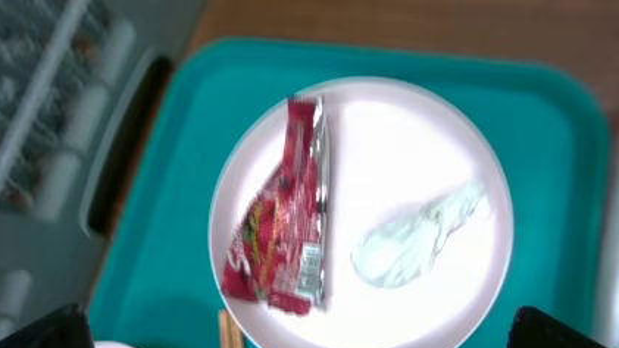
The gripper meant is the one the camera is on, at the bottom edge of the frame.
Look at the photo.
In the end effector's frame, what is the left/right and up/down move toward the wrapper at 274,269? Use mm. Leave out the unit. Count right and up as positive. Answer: (-16, -119)
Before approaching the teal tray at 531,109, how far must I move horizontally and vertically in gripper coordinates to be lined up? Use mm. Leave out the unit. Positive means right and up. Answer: (146, -26)
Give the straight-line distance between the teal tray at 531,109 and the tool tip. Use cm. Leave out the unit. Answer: 26.0
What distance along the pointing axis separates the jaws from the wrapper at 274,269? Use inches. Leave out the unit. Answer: 6.8
